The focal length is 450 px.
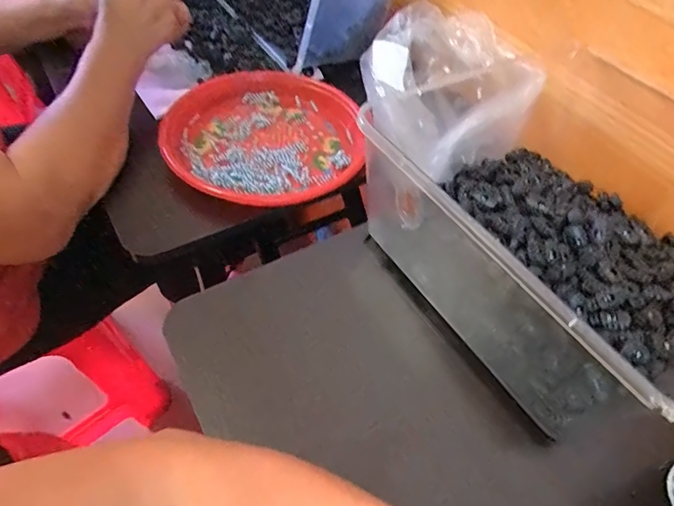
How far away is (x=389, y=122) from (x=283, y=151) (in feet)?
0.434

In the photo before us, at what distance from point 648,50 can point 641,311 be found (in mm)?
267

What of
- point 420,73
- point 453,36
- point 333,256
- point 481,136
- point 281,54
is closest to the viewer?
point 333,256

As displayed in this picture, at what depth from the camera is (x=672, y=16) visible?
1.361 ft

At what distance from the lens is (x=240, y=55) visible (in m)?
0.686

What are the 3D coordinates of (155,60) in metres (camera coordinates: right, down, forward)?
(-0.278, -0.294, 0.683)

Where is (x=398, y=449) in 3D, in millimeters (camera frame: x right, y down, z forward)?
(62, 199, 450)

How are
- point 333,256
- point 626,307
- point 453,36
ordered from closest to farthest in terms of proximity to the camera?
1. point 626,307
2. point 333,256
3. point 453,36

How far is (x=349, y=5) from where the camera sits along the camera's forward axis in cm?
62.0

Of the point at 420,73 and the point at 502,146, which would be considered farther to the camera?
the point at 420,73

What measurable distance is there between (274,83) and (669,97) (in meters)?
0.471

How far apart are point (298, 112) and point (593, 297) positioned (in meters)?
0.431

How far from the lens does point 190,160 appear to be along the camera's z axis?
538mm

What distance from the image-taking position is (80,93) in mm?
465

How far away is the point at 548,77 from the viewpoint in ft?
1.684

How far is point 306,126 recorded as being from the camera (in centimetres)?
59.1

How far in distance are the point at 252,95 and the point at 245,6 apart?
0.224 meters

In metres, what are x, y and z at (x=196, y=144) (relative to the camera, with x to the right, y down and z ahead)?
(-0.172, -0.133, 0.547)

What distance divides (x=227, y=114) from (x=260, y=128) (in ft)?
0.210

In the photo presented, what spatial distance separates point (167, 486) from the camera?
0.814 feet

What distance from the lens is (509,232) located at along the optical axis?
15.21 inches

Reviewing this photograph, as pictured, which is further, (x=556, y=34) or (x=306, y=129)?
(x=306, y=129)

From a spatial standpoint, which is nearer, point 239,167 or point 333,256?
point 333,256
